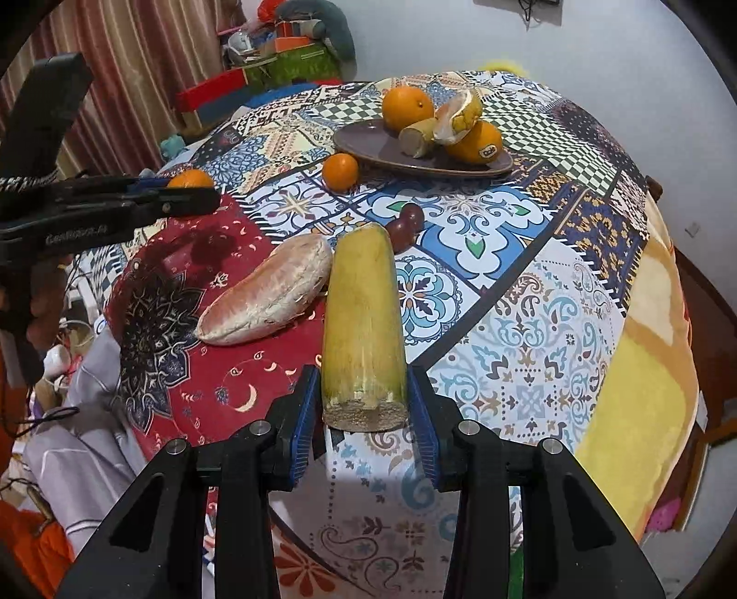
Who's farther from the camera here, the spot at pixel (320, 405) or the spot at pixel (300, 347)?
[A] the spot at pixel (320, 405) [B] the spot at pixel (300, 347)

[B] the spot at pixel (300, 347)

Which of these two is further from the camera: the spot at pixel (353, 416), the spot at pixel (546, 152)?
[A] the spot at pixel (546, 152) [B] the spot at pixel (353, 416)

[A] the spot at pixel (546, 152)

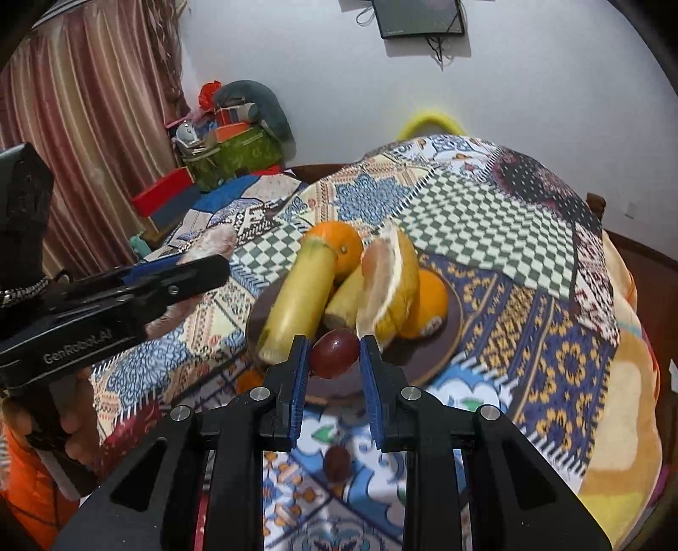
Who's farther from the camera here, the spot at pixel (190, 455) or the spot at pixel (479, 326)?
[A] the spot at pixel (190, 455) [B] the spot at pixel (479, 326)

[B] the spot at pixel (479, 326)

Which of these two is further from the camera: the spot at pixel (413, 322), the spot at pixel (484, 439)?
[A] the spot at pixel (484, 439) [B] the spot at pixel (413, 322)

[B] the spot at pixel (413, 322)

